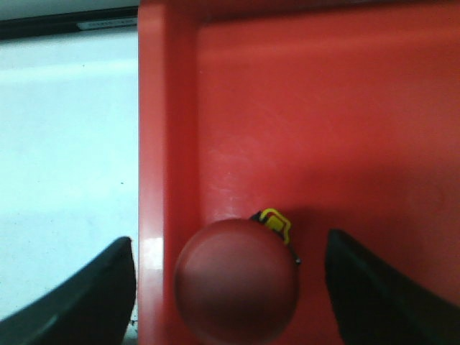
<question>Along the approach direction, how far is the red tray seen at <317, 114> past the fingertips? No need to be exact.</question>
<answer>approx. 4in</answer>
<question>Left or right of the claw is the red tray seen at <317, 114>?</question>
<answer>right</answer>
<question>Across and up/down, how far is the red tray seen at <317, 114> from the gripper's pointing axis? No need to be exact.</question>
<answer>right 2in; up 1in</answer>
